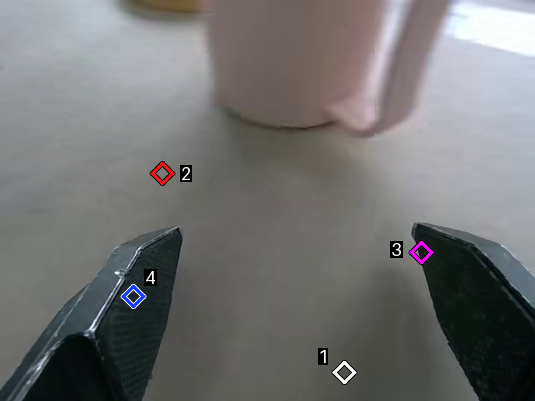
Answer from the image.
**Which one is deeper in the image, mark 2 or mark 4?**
Mark 2

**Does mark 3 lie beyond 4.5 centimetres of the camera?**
Yes

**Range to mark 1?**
8.3 centimetres

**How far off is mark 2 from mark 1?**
9.4 centimetres

